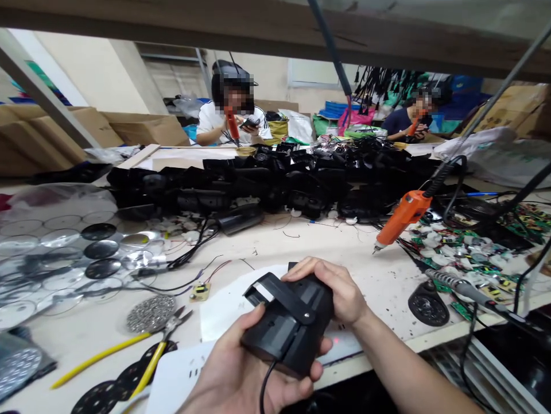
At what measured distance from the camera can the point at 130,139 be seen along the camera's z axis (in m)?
1.091

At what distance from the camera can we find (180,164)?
919 mm

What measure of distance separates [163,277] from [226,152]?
770 millimetres

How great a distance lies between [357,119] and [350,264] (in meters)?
2.484

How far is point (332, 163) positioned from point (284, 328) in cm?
75.3

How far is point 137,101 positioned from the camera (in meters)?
1.401

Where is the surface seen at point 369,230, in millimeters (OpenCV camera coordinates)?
(269, 88, 478)

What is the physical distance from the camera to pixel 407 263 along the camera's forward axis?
0.381 m

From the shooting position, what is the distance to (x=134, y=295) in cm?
39.3

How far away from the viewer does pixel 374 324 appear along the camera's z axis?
0.677 ft

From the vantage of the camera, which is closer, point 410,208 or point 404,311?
point 410,208

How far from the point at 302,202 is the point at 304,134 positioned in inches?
95.19

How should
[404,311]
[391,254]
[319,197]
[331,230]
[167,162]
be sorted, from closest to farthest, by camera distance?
[404,311], [391,254], [331,230], [319,197], [167,162]

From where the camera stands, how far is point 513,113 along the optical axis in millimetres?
791

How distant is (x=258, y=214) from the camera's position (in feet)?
1.636

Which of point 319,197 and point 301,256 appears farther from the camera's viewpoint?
point 319,197

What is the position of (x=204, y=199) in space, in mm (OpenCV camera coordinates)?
(-175, -25, 510)

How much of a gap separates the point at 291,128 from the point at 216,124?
5.532ft

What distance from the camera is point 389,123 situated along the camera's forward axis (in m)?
1.355

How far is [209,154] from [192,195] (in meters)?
0.576

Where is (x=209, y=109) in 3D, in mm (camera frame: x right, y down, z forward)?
(-379, -775, 1178)

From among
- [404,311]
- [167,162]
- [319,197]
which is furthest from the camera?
[167,162]
